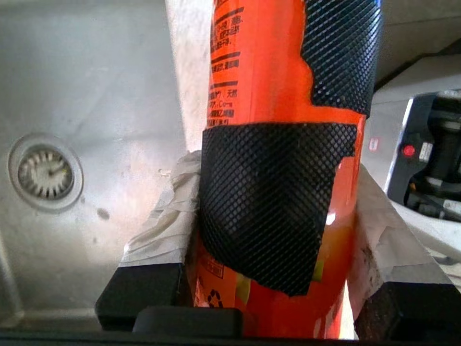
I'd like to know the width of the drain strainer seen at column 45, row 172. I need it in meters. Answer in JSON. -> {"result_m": 0.114}
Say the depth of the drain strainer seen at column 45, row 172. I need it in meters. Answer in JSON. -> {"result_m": 0.453}
